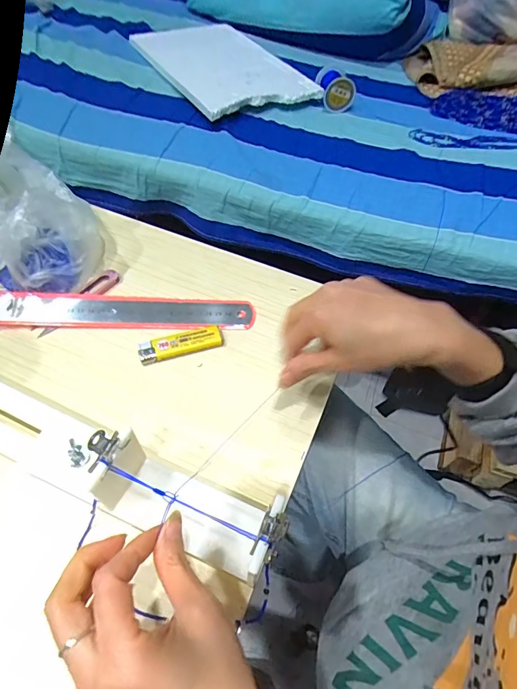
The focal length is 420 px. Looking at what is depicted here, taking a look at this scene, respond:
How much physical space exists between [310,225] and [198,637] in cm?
54.1

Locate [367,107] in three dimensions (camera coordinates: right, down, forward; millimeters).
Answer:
(198, -430, 755)

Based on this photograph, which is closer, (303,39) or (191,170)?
(191,170)

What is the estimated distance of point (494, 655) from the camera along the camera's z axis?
21.2cm

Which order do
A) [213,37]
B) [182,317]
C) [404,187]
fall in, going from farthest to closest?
[213,37] → [404,187] → [182,317]

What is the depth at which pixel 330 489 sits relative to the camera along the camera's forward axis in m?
0.483

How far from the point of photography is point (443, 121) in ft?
2.420

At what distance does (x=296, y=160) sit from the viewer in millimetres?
652

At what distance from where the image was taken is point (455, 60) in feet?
2.761

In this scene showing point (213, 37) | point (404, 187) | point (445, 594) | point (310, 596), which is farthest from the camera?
point (213, 37)

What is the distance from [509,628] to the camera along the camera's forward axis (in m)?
0.211

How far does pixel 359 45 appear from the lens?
0.822 metres

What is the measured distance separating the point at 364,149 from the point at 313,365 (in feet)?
1.687

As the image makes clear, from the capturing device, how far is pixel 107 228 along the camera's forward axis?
51.2 centimetres

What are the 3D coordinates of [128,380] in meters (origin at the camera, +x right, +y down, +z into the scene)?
(-0.121, 0.034, 0.389)

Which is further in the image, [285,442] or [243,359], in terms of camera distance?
[243,359]

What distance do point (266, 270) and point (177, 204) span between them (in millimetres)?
299

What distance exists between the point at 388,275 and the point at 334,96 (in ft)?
1.109

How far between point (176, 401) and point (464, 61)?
902 millimetres

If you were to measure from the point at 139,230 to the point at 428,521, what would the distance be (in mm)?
482

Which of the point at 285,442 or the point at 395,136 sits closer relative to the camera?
the point at 285,442

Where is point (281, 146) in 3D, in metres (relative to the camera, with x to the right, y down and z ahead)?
(0.036, -0.318, 0.669)

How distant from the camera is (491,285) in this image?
59.5 centimetres
